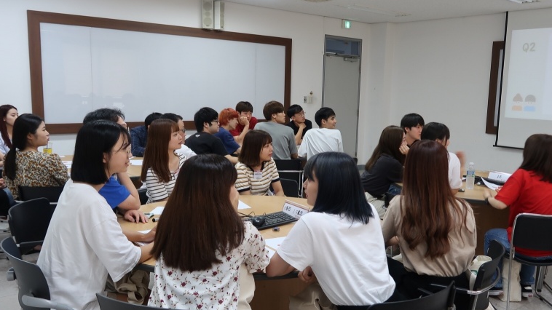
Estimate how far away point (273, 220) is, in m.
2.709
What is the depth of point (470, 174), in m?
4.352
